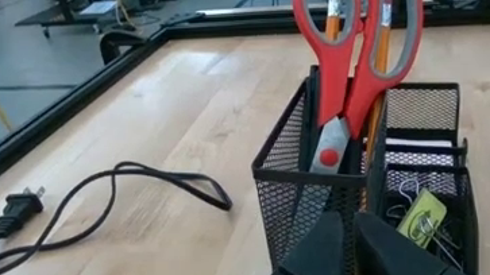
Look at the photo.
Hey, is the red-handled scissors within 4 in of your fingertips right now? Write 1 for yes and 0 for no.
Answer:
0
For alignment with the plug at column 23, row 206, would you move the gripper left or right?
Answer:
left
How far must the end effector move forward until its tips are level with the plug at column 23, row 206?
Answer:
approximately 8.5 in
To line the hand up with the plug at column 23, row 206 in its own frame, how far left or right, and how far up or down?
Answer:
left: 9.2 in and down: 4.2 in
